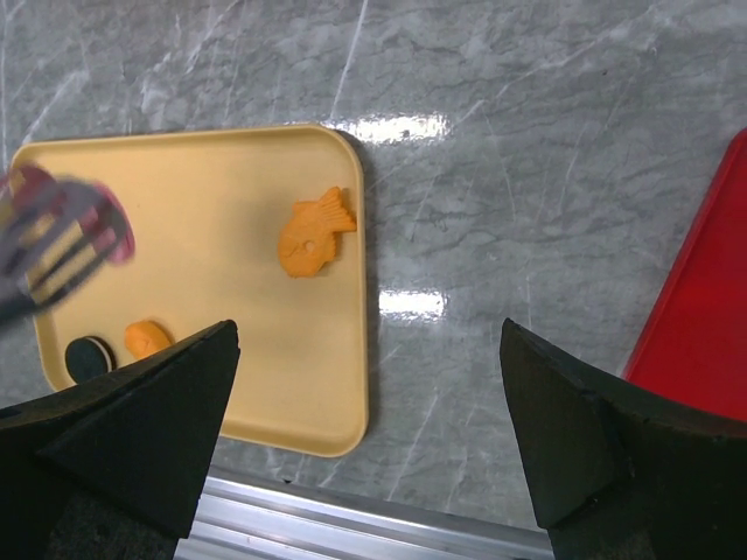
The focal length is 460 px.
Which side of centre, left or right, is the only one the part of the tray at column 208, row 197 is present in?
left
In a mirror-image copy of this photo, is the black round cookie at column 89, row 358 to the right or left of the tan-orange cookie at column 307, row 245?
right
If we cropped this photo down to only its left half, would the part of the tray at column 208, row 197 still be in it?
yes
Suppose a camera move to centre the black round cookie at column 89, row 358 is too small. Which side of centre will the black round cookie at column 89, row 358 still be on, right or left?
left
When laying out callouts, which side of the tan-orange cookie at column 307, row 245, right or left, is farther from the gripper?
left
